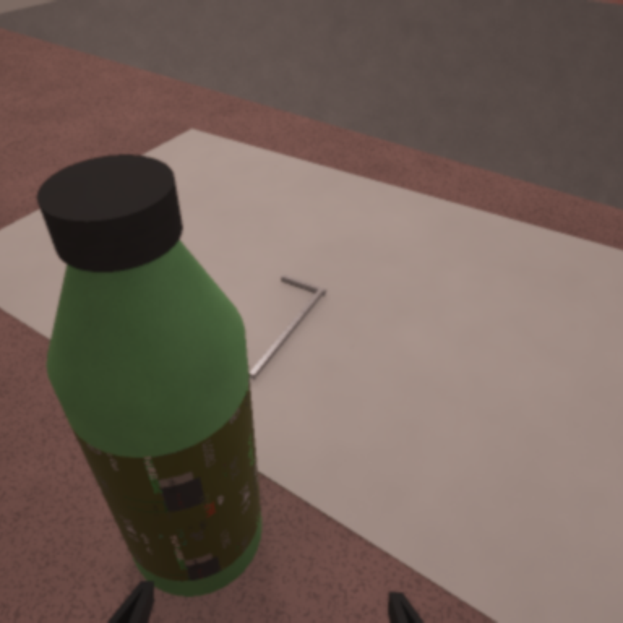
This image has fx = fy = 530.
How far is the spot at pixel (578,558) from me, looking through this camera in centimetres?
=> Approximately 21 centimetres
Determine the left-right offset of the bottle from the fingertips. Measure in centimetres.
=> Left: 3 centimetres
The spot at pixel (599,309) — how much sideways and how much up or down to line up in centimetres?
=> Right: 19 centimetres and up: 2 centimetres
